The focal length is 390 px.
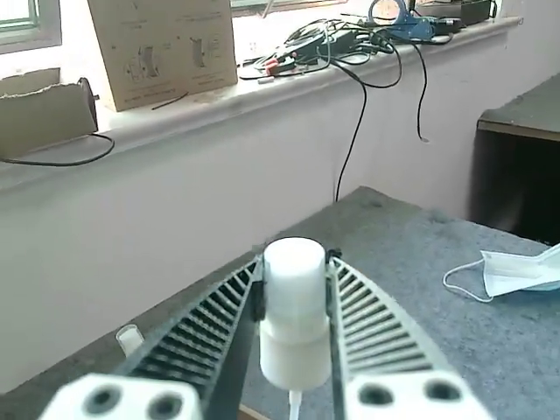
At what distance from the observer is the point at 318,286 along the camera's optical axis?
127mm

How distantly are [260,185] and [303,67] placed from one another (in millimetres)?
199

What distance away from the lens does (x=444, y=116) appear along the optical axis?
0.993 m

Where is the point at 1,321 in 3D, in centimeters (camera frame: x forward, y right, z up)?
(43.8, -30.9, -12.5)

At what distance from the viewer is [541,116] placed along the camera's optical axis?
1.122 meters

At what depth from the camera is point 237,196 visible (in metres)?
0.619

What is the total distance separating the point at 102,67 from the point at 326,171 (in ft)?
1.381

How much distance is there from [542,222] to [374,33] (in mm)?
974

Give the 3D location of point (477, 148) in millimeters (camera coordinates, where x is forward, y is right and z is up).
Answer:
(1202, 598, 184)

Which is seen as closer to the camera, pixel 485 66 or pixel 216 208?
pixel 216 208

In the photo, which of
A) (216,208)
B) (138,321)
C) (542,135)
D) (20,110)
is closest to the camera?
(20,110)

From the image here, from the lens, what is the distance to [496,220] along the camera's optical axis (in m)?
1.452

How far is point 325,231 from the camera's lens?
0.706 metres

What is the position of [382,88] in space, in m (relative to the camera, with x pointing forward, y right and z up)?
(0.777, 0.202, 0.236)

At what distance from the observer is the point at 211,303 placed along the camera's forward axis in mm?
109

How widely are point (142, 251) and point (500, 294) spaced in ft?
1.572

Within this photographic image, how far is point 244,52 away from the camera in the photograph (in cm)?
80.4

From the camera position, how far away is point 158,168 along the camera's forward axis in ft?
1.680

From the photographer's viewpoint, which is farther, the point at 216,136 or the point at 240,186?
the point at 240,186

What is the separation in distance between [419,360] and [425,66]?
0.898 meters

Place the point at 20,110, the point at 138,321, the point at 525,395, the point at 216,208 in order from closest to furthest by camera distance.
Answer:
the point at 20,110, the point at 525,395, the point at 138,321, the point at 216,208

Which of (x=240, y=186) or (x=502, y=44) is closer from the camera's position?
(x=240, y=186)

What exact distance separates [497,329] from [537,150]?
1.039m
